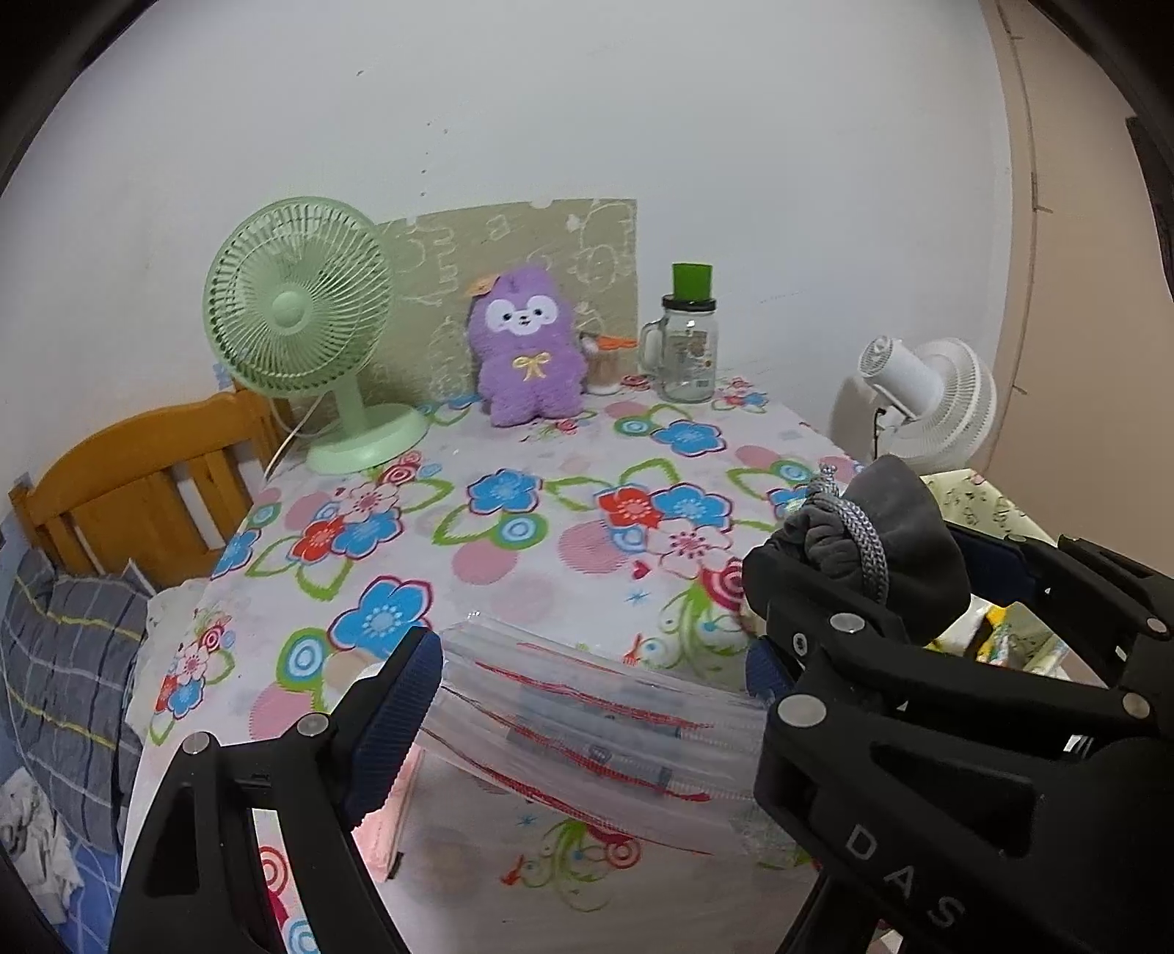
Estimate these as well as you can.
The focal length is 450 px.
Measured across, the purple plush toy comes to 13 cm.
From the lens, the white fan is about 62 cm away.
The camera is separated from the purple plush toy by 52 cm.
